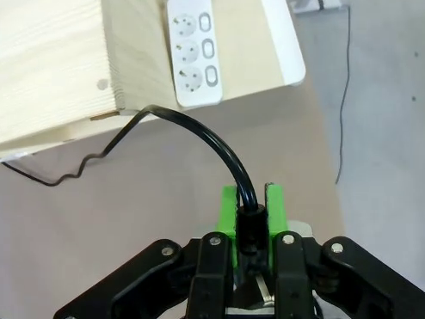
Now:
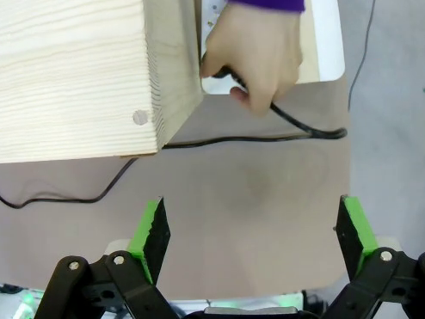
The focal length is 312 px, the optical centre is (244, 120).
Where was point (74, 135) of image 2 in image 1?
[56, 106]
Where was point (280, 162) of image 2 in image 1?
[262, 169]
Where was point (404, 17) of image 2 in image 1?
[381, 32]
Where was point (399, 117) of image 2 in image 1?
[393, 129]
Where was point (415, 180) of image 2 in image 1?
[420, 188]
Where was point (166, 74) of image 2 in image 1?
[126, 64]
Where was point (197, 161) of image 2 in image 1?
[185, 176]
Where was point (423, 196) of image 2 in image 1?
out of view
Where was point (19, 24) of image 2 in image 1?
[17, 33]
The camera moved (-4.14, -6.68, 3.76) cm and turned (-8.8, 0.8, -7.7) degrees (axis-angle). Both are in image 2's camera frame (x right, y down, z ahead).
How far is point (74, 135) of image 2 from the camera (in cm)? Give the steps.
Match in image 1: (56, 106)
Lens distortion: too large to triangulate
Estimated depth ≈ 15.4 cm
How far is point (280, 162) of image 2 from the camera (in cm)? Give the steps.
Match in image 1: (262, 169)
Lens distortion: small
Without the rotation = (262, 169) rotated by (8.8, -0.8, 7.7) degrees = (254, 122)
Parallax in y = 122 - 162 = -40 px
Pixels from centre = 122 - 120 = 2 px
Depth = (focal length · move down - pixels from centre · move ahead) / parallax = (312 · (-6.68) - 2 · 3.76) / (-40) = (-2084.16 - 7.52) / (-40) = -2091.68 / (-40) = 52.3 cm
